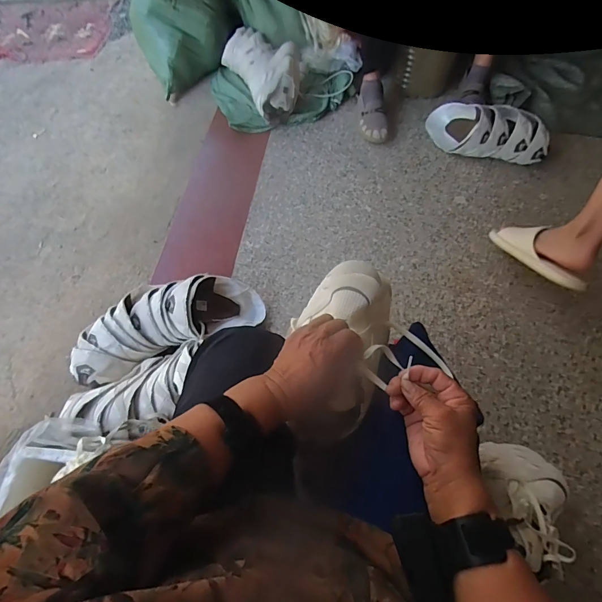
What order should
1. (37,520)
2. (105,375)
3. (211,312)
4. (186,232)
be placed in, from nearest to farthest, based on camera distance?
1. (37,520)
2. (105,375)
3. (211,312)
4. (186,232)

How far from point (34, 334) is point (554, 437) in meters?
1.306

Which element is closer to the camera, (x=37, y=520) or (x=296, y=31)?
(x=37, y=520)

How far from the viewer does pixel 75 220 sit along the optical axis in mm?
1215

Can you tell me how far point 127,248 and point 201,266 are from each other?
0.780 ft

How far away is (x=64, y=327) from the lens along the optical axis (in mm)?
1006

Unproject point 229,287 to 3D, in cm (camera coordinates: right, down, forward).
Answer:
(-18.0, -3.5, 93.6)

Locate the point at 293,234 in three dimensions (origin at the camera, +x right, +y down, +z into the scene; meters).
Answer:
(-0.021, -0.195, 1.092)

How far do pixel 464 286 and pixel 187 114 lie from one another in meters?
1.154

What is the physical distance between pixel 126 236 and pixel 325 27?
995 millimetres

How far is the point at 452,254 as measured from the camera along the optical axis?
105.3cm

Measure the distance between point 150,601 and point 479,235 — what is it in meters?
1.120

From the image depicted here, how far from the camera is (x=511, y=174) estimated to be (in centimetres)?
119.4

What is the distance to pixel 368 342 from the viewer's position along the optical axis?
1.544ft

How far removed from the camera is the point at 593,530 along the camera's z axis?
738mm

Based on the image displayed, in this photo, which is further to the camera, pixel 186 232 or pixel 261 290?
pixel 186 232

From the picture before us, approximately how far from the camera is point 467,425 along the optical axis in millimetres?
363

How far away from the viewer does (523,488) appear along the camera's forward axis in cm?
60.5

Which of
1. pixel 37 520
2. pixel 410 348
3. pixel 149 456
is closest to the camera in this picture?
pixel 37 520

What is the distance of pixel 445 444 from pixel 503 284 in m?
0.791

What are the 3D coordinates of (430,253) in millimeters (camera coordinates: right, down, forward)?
(366, -135, 1056)

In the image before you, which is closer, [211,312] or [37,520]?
[37,520]

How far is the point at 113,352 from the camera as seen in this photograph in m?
0.809
